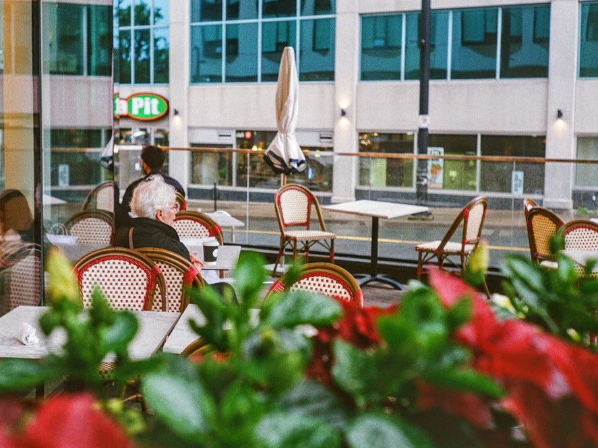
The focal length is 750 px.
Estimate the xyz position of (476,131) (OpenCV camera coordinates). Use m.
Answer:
(3.98, -2.08, 16.87)

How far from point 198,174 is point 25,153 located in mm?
6711

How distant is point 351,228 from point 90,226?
160 inches

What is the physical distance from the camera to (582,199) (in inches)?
289

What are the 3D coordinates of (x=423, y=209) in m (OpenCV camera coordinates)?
(1.27, -0.14, 7.70)

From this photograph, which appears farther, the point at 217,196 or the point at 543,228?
the point at 217,196

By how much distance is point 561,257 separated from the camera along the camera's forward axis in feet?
2.20

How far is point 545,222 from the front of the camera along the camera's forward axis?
6227 mm

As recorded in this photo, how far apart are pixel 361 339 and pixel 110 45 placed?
380 centimetres

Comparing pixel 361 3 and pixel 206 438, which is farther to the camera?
pixel 361 3

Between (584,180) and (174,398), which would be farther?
(584,180)

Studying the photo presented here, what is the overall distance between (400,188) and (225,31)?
1254cm

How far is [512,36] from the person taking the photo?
53.3 ft

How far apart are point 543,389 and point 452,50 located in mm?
17092

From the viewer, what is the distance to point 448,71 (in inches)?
664

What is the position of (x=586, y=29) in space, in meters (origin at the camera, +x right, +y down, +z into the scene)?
(6.02, -4.06, 15.75)

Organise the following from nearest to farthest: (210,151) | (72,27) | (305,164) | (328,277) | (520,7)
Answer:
(328,277)
(72,27)
(305,164)
(210,151)
(520,7)

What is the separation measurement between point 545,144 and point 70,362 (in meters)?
16.8

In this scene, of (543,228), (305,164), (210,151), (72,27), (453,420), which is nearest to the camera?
(453,420)

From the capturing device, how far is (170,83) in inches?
790

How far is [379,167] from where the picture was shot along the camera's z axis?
803cm

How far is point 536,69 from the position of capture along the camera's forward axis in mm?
16116

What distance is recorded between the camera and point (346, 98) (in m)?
17.7
